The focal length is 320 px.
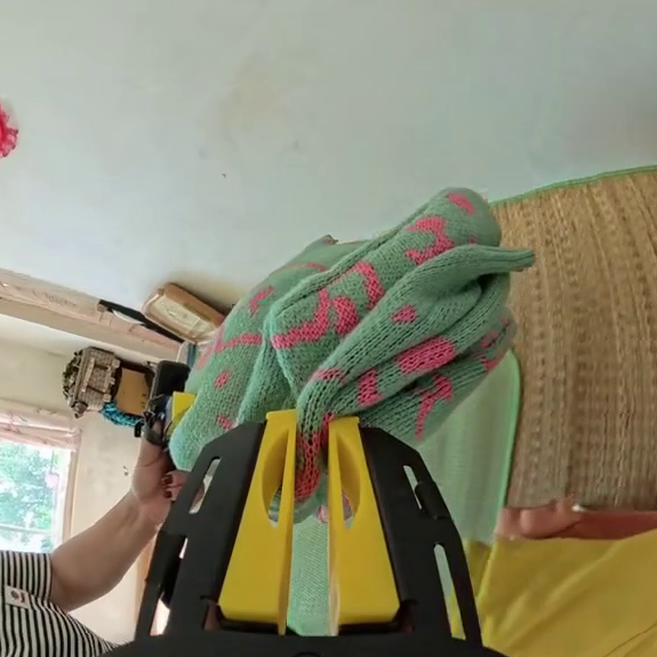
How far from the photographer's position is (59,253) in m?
0.88

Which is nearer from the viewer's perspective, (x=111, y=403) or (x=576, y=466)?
(x=576, y=466)

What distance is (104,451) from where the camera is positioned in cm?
245.1

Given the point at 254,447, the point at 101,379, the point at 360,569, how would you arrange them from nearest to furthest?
the point at 360,569 → the point at 254,447 → the point at 101,379

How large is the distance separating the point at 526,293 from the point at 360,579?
536 millimetres

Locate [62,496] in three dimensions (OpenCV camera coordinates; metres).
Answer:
(-2.602, 1.422, 2.129)

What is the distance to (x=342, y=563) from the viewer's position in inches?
2.24

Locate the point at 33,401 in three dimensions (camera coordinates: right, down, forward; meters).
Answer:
(-2.665, 0.453, 2.114)

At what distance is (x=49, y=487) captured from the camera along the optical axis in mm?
2078

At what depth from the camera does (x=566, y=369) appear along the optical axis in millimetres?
382

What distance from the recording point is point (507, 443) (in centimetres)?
39.9

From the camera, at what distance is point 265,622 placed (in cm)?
4.4

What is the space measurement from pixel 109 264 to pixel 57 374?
7.445 feet

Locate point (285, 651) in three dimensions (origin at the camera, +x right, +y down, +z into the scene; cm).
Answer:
(-0.7, 5.1, 3.3)

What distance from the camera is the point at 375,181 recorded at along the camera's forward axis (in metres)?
0.59

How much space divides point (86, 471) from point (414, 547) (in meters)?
3.42

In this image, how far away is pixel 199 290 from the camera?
1.10 meters

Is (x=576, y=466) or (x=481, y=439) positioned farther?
(x=481, y=439)

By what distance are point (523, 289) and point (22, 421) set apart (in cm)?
342.1

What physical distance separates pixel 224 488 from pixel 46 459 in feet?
11.47

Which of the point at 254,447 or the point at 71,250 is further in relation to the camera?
the point at 71,250

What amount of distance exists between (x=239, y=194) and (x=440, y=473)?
2.188 feet

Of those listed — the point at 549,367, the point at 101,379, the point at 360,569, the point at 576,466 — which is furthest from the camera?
the point at 101,379
